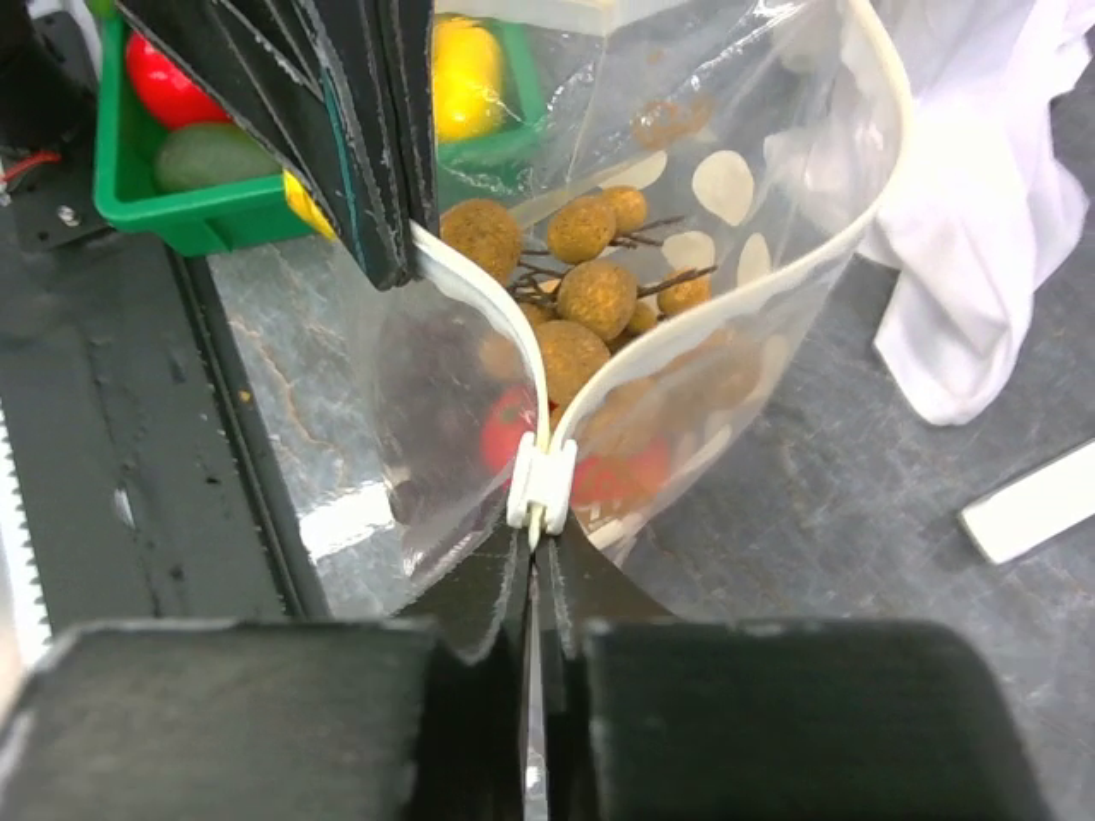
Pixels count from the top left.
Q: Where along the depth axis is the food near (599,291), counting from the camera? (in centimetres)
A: About 20.5 centimetres.
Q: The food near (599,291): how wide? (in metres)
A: My estimate is 0.023 metres.
